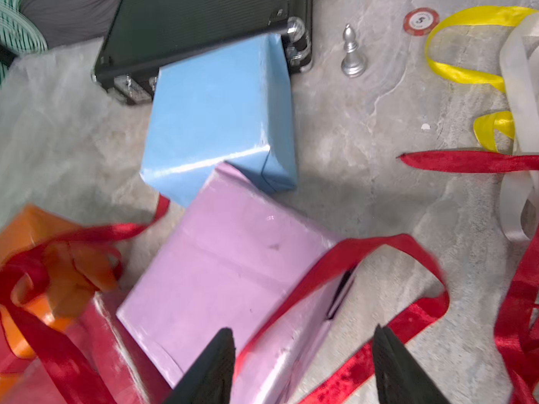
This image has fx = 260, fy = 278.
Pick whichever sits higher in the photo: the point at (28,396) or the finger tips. The finger tips are higher in the photo.
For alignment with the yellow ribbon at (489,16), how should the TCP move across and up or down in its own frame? It's 21 cm to the right and 13 cm up.
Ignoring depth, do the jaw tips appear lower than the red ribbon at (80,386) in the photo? No.
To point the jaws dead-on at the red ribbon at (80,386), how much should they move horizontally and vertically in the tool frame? To center the red ribbon at (80,386) on the tool axis, the gripper moves 16 cm to the left and 11 cm down.
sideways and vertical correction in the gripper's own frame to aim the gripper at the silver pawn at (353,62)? The alignment correction needed for the silver pawn at (353,62) in gripper coordinates is 6 cm to the right and 8 cm up.
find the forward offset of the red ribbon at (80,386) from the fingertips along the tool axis About 4 cm.
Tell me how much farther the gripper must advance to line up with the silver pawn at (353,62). It's 28 cm.
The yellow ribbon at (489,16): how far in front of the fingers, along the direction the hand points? 28 cm in the pointing direction.
